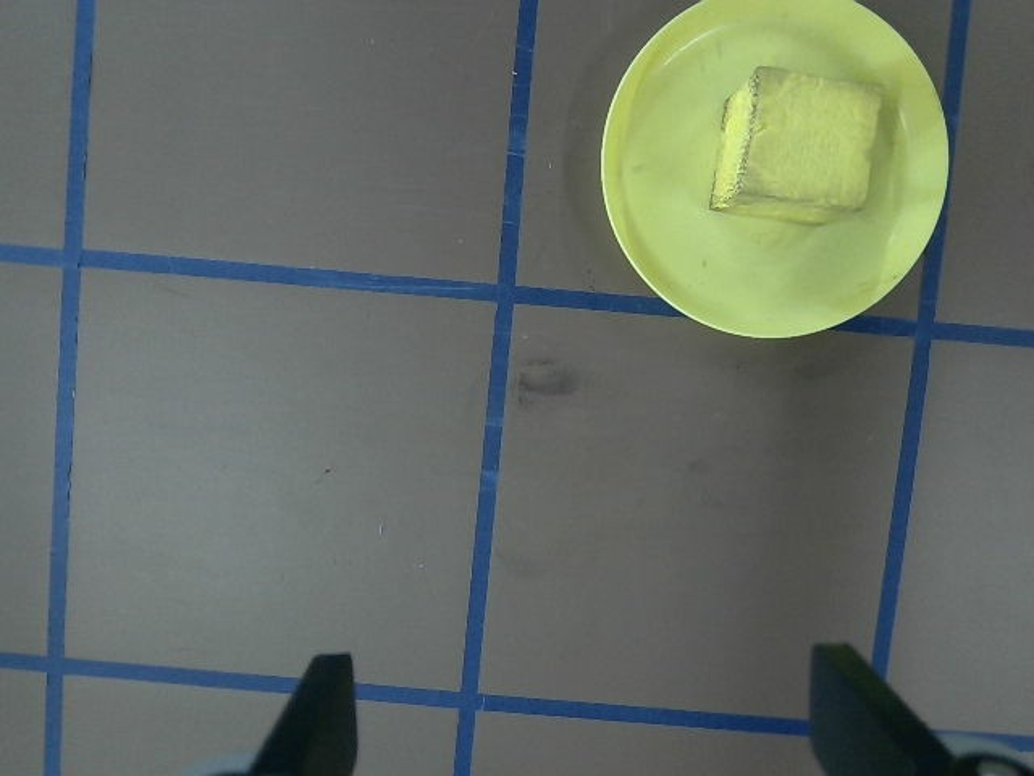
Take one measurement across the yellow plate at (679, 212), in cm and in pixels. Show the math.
Actual span ≈ 18.5 cm
Opposite edges: (601, 169), (949, 169)
Span in pixels = 949 - 601 = 348 px
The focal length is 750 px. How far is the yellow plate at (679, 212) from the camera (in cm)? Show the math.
Depth = focal length × actual span / span in pixels = 750 × 18.5 / 348 = 39.9 cm
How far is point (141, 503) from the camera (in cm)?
42.9
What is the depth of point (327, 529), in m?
0.430
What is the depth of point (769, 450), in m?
0.427
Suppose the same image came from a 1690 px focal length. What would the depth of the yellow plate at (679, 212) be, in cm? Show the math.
Depth = focal length × actual span / span in pixels = 1690 × 18.5 / 348 = 89.8 cm
